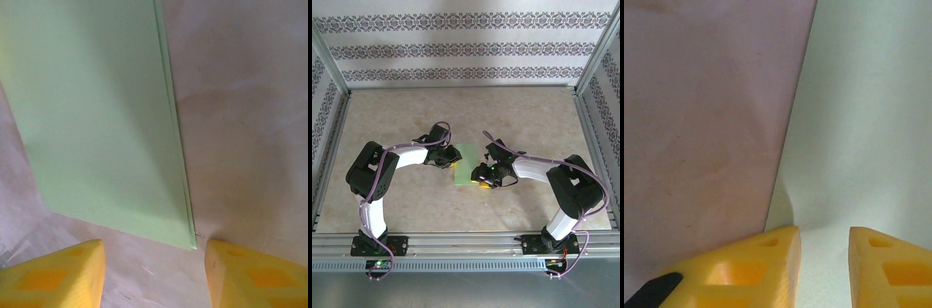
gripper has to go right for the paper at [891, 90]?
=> yes
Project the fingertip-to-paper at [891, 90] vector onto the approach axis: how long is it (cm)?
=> 2.3 cm
